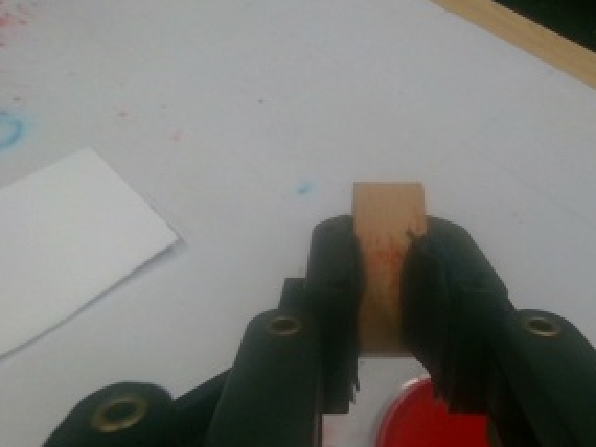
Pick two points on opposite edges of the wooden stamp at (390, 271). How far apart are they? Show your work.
Actual span ≈ 4.2 cm
Endpoints: (390, 182), (390, 356)
Apparent span = 356 - 182 = 174 px
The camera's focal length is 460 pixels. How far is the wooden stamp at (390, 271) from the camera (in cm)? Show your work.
Distance from the camera = focal length · actual span / apparent span = 460 · 4.2 / 174 = 11.1 cm
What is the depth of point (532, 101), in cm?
36.9
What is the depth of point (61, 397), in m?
0.199
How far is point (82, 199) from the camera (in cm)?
26.1
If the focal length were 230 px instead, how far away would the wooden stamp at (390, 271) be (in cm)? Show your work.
Distance from the camera = focal length · actual span / apparent span = 230 · 4.2 / 174 = 5.6 cm
